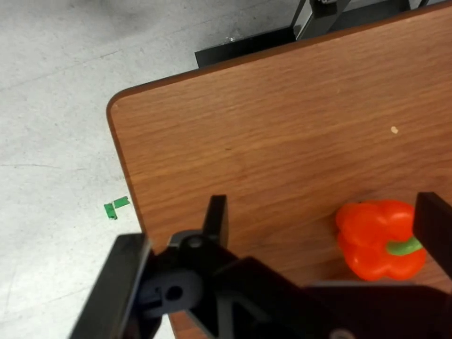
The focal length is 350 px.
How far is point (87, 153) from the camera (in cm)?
93.5
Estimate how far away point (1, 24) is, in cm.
88.9
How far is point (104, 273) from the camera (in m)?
0.10
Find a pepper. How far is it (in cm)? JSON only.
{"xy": [383, 251], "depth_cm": 18.3}
